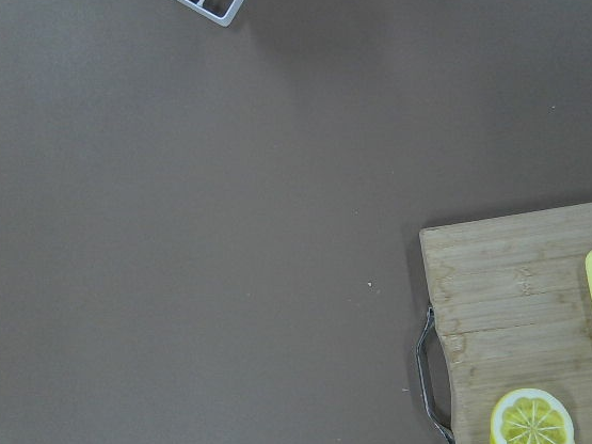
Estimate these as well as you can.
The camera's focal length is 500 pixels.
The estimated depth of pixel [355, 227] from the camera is 16 inches.
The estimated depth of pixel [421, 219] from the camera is 16 inches.
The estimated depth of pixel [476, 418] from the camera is 15 inches.
